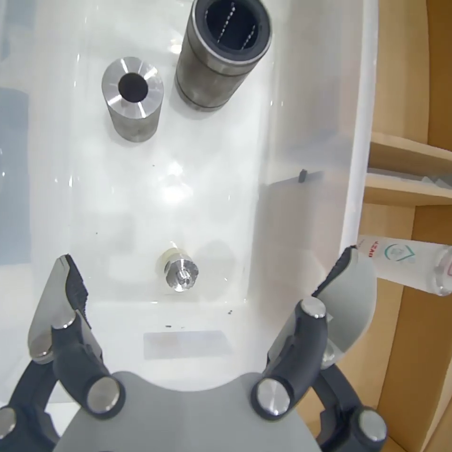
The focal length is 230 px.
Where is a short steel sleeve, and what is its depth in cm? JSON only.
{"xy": [134, 96], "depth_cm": 14.6}
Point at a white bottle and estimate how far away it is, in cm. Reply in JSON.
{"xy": [420, 268], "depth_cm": 16.6}
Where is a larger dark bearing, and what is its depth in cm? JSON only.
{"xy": [222, 51], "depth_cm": 12.6}
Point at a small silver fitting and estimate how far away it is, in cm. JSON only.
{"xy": [179, 275], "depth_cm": 17.3}
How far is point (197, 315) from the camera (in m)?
0.221
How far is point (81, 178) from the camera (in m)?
0.184
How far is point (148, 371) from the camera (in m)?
0.219
